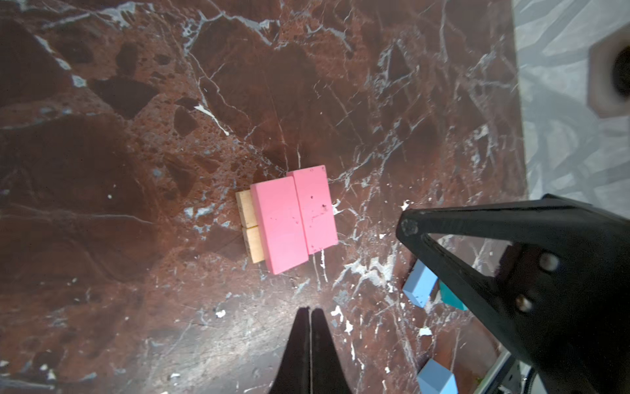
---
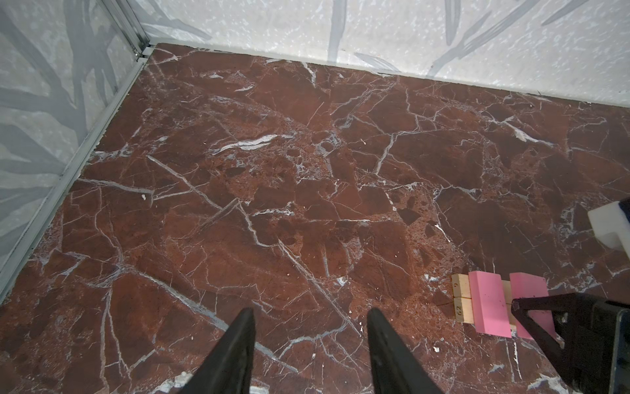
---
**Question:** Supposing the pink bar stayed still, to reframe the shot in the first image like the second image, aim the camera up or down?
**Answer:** up

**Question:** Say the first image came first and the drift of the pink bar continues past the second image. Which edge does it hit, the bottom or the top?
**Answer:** the bottom

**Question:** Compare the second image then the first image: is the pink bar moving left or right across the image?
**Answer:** left

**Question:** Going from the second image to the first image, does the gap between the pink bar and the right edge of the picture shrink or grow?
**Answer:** grow

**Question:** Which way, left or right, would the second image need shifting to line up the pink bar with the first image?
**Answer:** left

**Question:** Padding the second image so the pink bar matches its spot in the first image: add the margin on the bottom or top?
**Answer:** bottom

